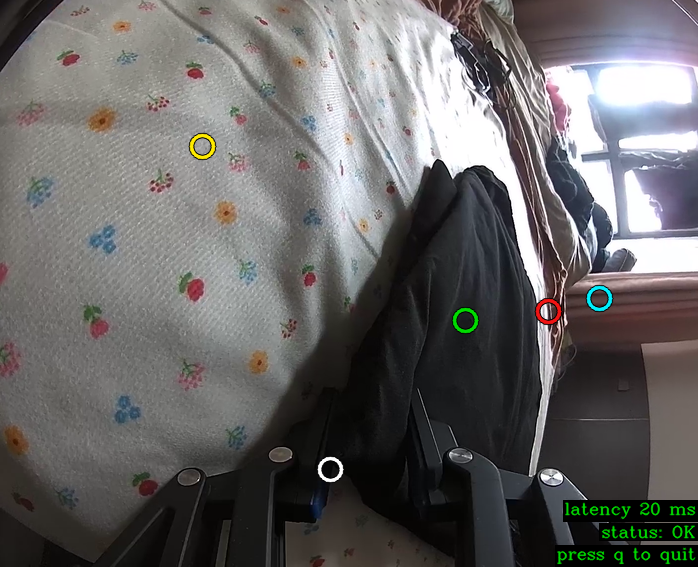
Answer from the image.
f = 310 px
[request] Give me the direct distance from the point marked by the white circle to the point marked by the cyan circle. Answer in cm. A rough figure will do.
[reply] 194 cm
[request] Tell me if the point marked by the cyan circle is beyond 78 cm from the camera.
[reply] Yes
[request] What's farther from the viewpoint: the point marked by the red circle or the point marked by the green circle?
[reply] The point marked by the red circle
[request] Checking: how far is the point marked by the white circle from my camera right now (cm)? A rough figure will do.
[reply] 8 cm
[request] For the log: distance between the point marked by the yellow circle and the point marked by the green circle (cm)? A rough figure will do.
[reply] 15 cm
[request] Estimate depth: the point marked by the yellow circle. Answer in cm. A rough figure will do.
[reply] 7 cm
